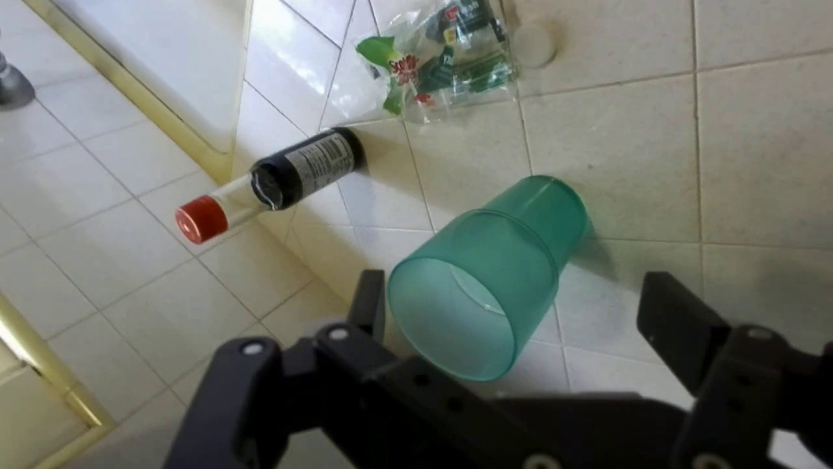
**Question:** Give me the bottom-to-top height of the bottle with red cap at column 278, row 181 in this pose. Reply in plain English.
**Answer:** It stands 0.172m high.

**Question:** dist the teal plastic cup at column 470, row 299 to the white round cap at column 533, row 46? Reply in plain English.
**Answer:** 0.173m

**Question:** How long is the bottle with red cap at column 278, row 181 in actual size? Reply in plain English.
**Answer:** Somewhere around 0.173m.

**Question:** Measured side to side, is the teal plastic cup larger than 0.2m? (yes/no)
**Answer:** No

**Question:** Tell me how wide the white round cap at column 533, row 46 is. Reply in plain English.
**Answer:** Something like 0.029m.

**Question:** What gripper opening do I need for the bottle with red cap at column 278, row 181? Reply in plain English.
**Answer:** The bottle with red cap at column 278, row 181: about 0.043m.

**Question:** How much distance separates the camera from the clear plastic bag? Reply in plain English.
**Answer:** It's about 0.333m away.

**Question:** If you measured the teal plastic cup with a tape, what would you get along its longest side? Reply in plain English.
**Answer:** Approximately 0.153m.

